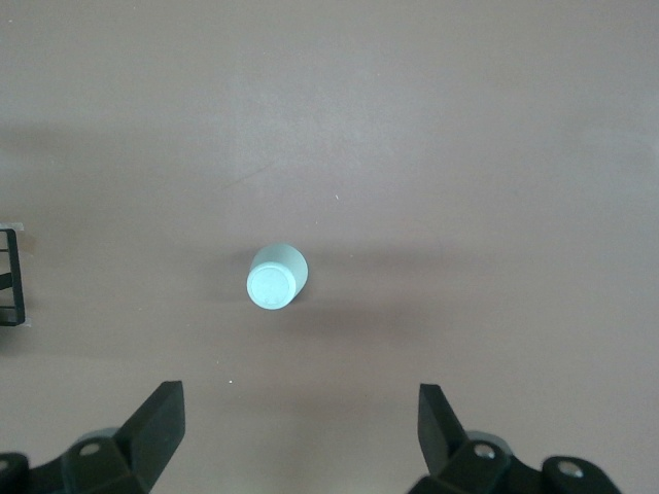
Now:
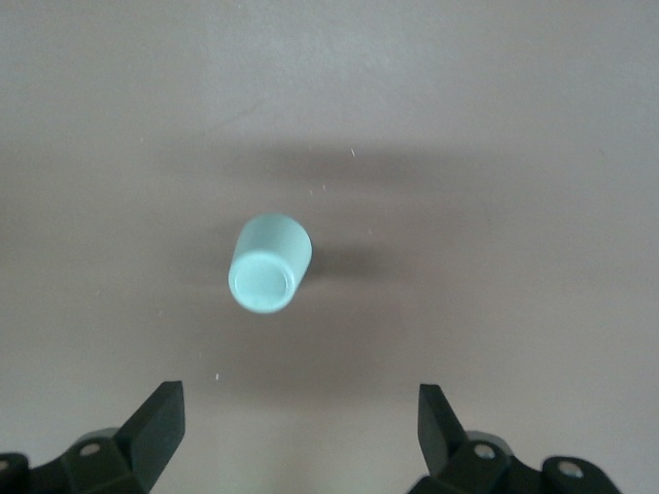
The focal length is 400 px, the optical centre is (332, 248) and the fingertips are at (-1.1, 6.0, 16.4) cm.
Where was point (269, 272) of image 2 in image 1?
[277, 277]
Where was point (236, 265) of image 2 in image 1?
[253, 272]
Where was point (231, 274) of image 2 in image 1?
[249, 279]
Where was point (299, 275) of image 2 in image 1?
[299, 284]
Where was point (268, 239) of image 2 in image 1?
[276, 255]
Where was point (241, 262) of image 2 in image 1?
[256, 271]
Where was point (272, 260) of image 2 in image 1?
[279, 269]
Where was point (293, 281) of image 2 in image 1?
[295, 287]
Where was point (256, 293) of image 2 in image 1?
[267, 294]
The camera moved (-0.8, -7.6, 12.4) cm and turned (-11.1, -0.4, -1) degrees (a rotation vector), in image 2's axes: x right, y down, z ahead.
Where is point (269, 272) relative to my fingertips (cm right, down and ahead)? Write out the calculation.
In image 1: (277, 277)
Lens distortion: small
Corrected for the turn = (277, 277) rotated by (11.1, 0.4, 1) degrees = (280, 198)
Shift in y = 198 − 272 = -74 px
Pixels from centre = 198 − 248 = -50 px
Depth = (focal length × move down − pixels from centre × move ahead) ÷ shift = (400 × (-7.6) − (-50) × 12.4) ÷ (-74) = (-3040 − (-620)) ÷ (-74) = -2420 ÷ (-74) = 32.7 cm
Right of the camera = (x − centre x) × depth ÷ focal length = (269 − 332) × 32.7 ÷ 400 = -5.2 cm
Down from the camera = (y − centre y) × depth ÷ focal length = (272 − 248) × 32.7 ÷ 400 = 2.0 cm
Offset = (right, down, depth) − fingertips = (-5.2, 2.0, 32.7) − (-1.1, 6.0, 16.4) = (-4.1, -4.0, 16.3) cm
Would the fingertips close on that exact spot? no
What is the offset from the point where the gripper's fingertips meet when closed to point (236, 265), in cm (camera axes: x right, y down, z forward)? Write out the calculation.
In image 1: (253, 272)
Lens distortion: small
Corrected for the turn = (253, 272) rotated by (11.1, 0.4, 1) degrees = (256, 193)
Shift in y = 193 − 265 = -72 px
Pixels from centre = 193 − 248 = -55 px
Depth = (focal length × move down − pixels from centre × move ahead) ÷ shift = (400 × (-7.6) − (-55) × 12.4) ÷ (-72) = (-3040 − (-682)) ÷ (-72) = -2358 ÷ (-72) = 32.8 cm
Right of the camera = (x − centre x) × depth ÷ focal length = (236 − 332) × 32.8 ÷ 400 = -7.9 cm
Down from the camera = (y − centre y) × depth ÷ focal length = (265 − 248) × 32.8 ÷ 400 = 1.4 cm
Offset = (right, down, depth) − fingertips = (-7.9, 1.4, 32.8) − (-1.1, 6.0, 16.4) = (-6.8, -4.6, 16.4) cm
Would the fingertips close on that exact spot? no
